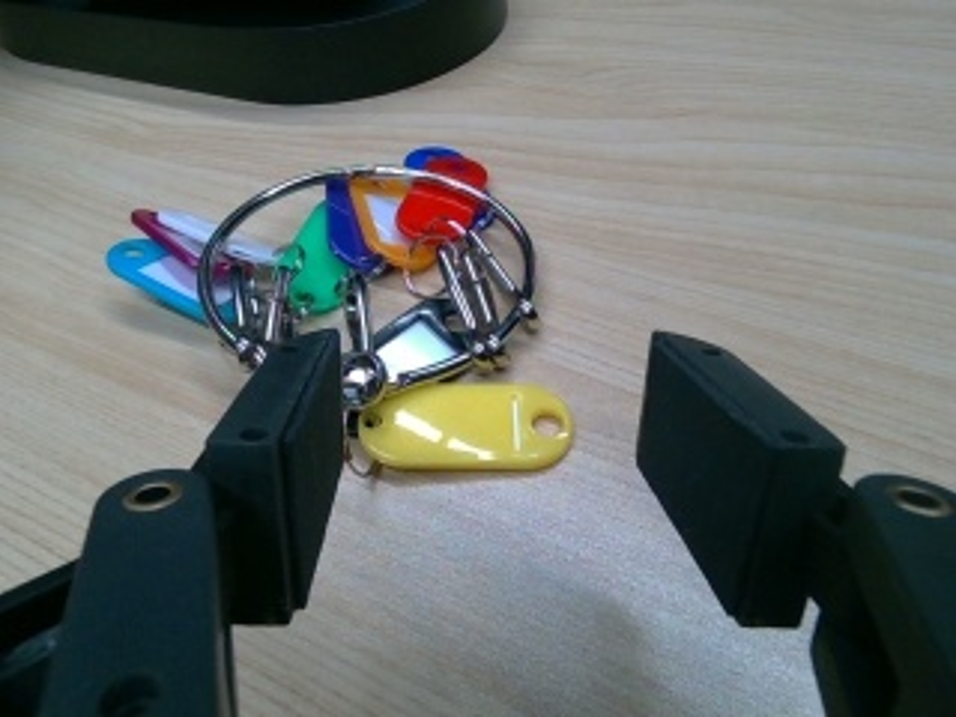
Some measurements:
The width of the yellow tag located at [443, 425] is 2.0 centimetres.
